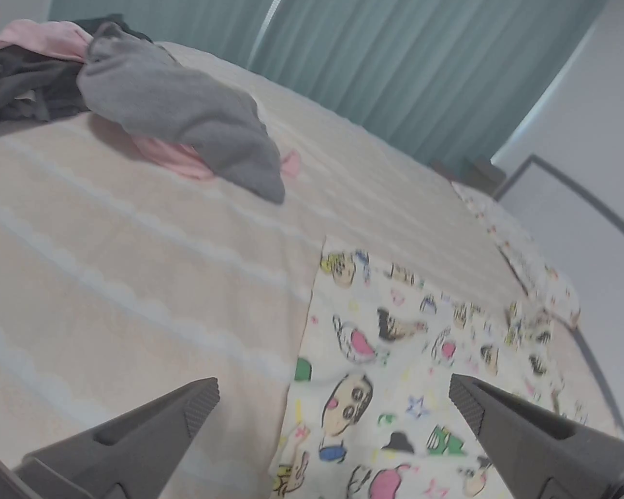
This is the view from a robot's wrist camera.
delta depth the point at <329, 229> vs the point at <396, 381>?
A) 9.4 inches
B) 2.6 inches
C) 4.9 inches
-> C)
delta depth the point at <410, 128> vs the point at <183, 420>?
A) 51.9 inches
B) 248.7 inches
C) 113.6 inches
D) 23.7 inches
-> A)
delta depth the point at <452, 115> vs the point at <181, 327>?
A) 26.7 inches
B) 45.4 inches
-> B)
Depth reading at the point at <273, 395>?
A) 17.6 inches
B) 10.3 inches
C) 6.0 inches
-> C)
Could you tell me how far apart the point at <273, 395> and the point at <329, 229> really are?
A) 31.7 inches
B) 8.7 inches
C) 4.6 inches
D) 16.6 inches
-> B)
